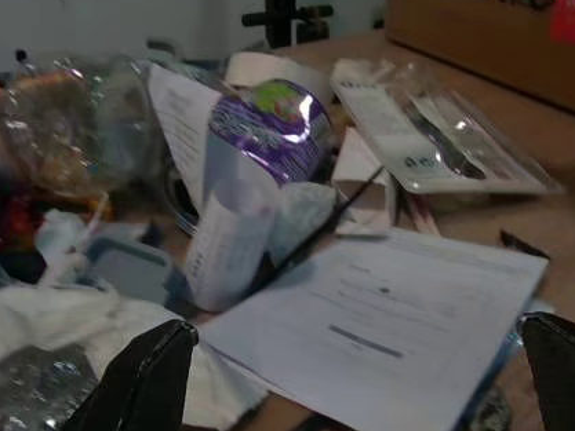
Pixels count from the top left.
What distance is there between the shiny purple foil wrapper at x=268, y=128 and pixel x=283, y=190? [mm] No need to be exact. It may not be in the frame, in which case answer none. About 49 mm.
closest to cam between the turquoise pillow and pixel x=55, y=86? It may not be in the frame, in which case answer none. none
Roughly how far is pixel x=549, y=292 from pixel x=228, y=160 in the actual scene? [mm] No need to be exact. About 159 mm.
